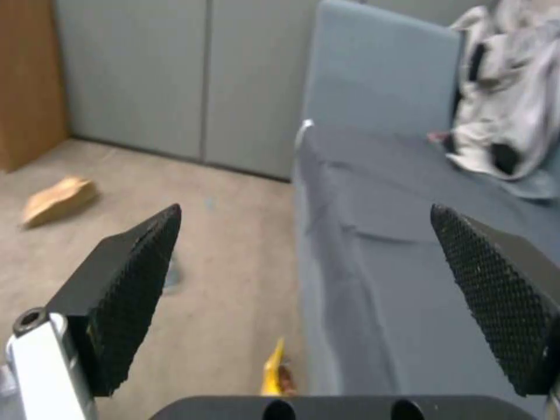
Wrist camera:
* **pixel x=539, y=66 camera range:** 74 cm
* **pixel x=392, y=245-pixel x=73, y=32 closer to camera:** Pixel x=392, y=245
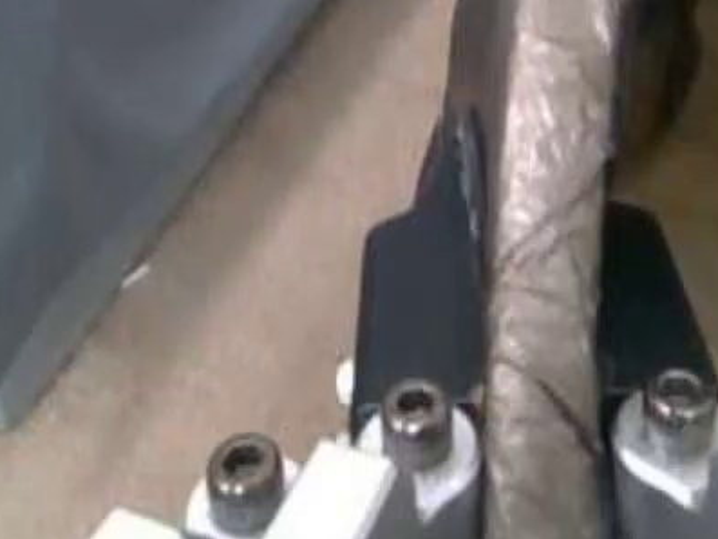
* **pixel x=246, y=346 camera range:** 65 cm
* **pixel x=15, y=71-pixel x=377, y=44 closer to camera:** Pixel x=15, y=71
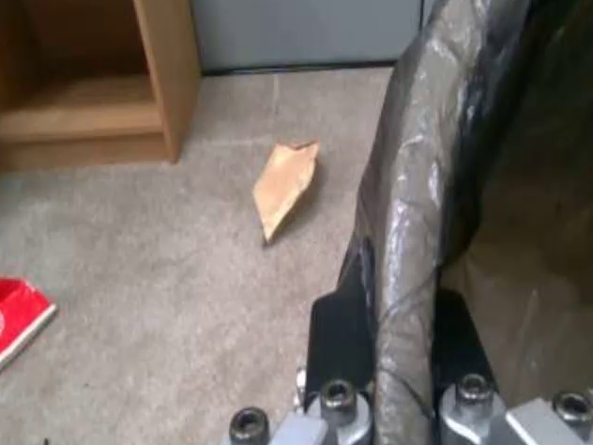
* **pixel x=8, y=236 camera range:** 87 cm
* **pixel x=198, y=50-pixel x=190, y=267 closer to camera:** Pixel x=190, y=267
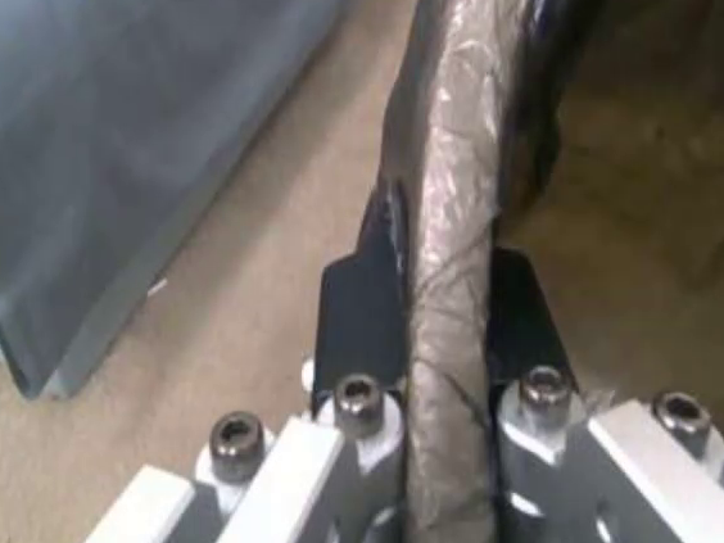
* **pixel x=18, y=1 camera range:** 39 cm
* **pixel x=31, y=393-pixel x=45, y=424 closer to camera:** Pixel x=31, y=393
